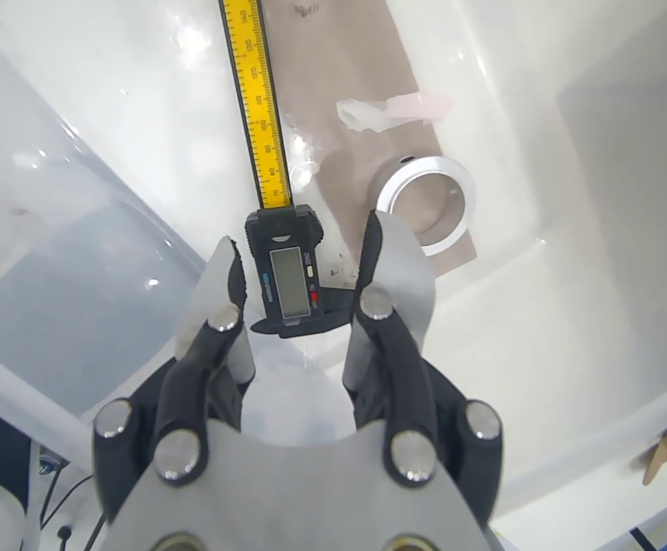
> How far is the caliper at (257, 78) from where the picture was taken in m?
0.114 metres
> Point (429, 100) and point (36, 190): which one is nearer to the camera?
point (36, 190)
> how about point (446, 195), is it farther than 0.3 metres from the camera
no
> Give the 3D distance separating point (446, 195) and point (252, 171). Use m.
0.098 metres
